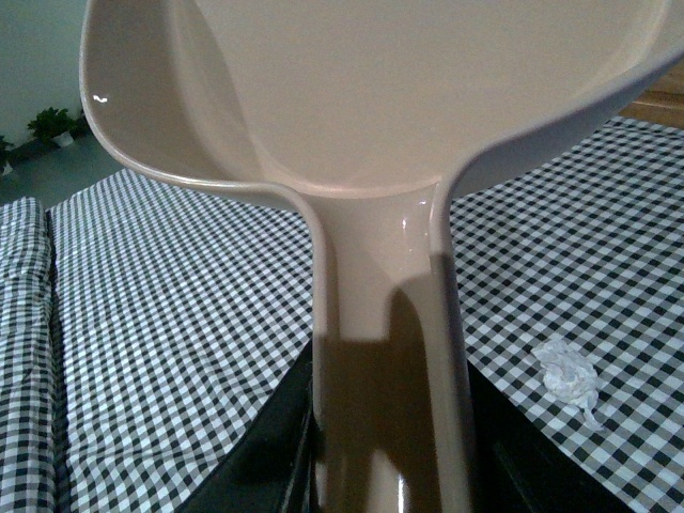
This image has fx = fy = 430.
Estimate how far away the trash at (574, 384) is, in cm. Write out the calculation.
True size ~ 4.7 cm
Opposite edges: (555, 398), (594, 370)
Size in the image = sqrt((594 - 555)**2 + (398 - 370)**2) = 48 px
Depth = focal length * true size / size in the image = 430 * 4.7 / 48 = 42.1 cm
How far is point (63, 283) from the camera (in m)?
0.88
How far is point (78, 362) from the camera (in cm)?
67.3
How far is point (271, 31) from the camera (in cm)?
18.9
